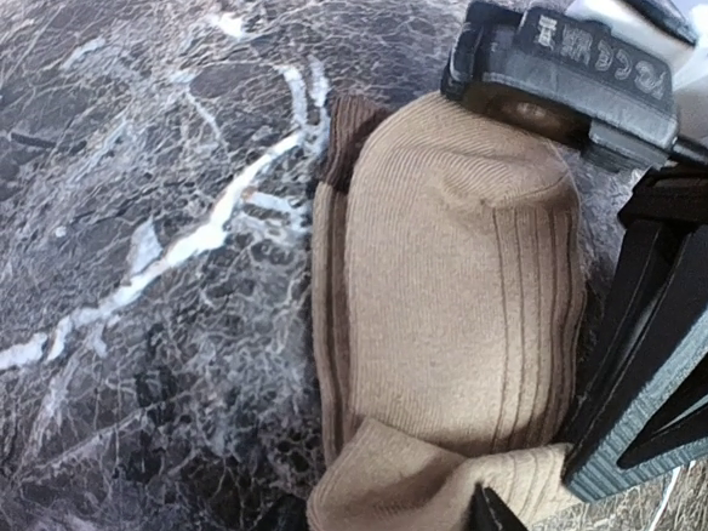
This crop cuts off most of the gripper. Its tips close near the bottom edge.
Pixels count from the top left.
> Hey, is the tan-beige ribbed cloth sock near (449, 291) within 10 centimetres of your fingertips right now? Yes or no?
Yes
